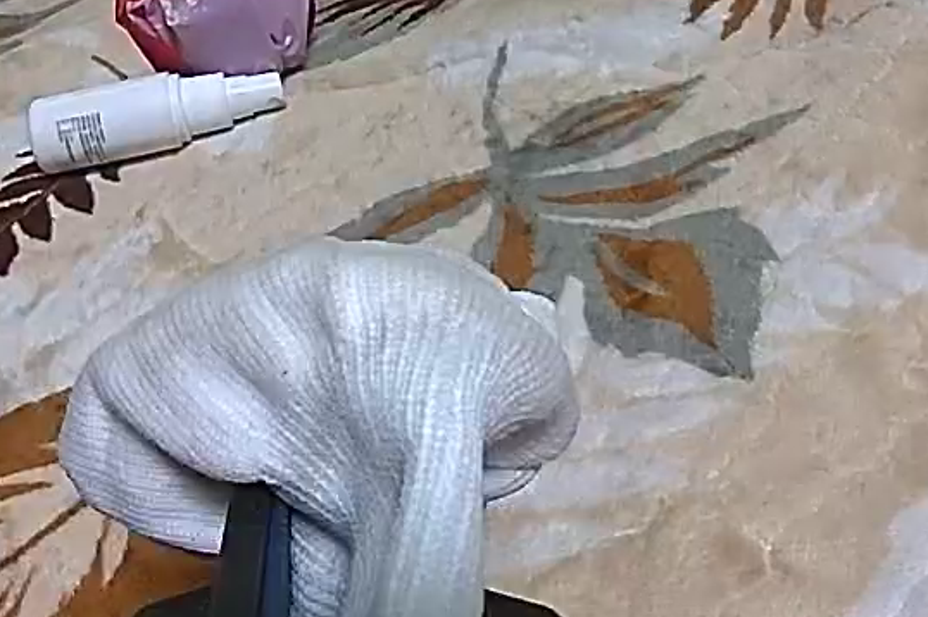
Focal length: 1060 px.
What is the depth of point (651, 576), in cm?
20.8
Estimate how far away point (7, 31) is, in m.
0.533
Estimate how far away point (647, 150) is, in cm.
32.2
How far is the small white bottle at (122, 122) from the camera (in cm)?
40.6
